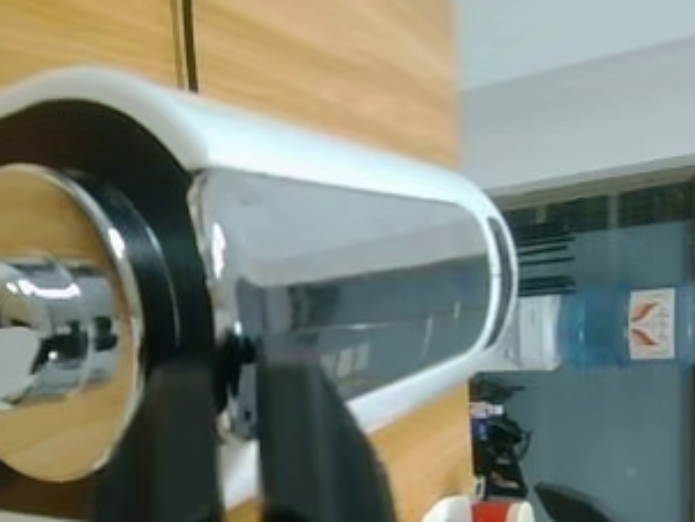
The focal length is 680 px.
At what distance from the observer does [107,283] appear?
12.4 centimetres

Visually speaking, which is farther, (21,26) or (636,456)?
(636,456)

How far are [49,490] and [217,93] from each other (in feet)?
1.29

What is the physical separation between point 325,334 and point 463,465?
88.6 centimetres

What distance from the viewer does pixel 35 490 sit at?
14.6 cm

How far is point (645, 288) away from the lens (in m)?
2.49

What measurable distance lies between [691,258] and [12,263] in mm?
2616

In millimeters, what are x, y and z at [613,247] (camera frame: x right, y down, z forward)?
(874, -28, 2536)

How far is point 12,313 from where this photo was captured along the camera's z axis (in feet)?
0.37

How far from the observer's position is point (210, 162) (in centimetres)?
12.7

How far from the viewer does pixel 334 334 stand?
0.16 meters

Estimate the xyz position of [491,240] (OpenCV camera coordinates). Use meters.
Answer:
(0.049, -0.006, 0.256)

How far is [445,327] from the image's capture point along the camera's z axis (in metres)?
0.22

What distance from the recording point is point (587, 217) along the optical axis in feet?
8.43

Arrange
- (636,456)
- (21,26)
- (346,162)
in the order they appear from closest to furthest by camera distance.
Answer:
(346,162), (21,26), (636,456)

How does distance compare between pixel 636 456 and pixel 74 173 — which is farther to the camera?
pixel 636 456

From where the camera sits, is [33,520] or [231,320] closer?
[231,320]

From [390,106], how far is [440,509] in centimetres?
48.1

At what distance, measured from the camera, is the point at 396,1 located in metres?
0.83

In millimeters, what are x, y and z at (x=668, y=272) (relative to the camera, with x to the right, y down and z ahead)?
(1027, 57, 2474)

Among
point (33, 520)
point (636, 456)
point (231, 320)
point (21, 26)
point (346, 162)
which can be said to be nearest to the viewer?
point (231, 320)

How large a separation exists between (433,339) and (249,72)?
375 mm

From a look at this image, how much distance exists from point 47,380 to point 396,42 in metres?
0.76
